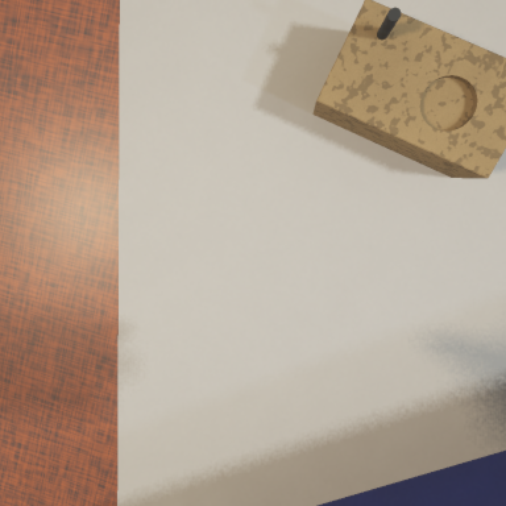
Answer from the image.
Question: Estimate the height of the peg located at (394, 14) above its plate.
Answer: 2.6 cm

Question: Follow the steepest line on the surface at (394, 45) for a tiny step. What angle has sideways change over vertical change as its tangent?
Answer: 89 degrees

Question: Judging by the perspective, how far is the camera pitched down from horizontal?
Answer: 80 degrees

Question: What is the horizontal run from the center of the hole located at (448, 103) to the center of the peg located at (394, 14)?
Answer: 4.0 cm

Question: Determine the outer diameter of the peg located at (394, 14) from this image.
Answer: 0.5 cm

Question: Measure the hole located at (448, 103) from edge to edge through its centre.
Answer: 2.3 cm

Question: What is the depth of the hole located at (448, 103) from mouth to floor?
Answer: 0.5 cm

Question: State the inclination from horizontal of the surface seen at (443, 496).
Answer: 90 degrees

